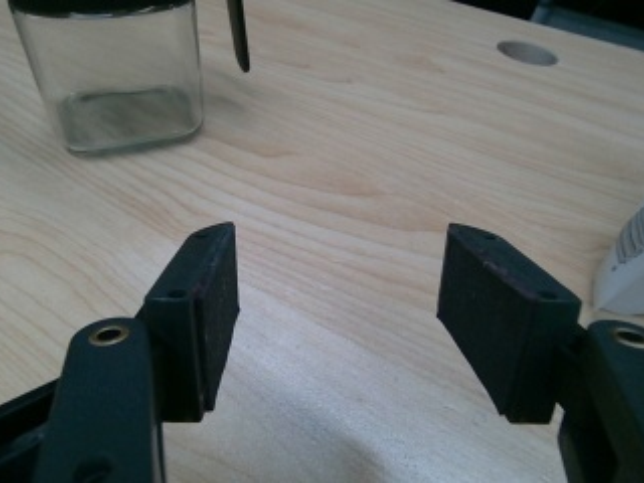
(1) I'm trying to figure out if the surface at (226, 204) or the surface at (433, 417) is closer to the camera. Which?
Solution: The surface at (433, 417).
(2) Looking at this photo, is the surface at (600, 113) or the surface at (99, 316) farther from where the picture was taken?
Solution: The surface at (600, 113).
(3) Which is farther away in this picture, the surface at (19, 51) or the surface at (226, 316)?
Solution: The surface at (19, 51).
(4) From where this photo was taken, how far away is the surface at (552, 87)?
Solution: 323 mm.
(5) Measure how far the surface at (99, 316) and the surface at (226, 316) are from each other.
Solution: 81 mm.
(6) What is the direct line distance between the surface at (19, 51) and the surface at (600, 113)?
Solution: 389 mm.
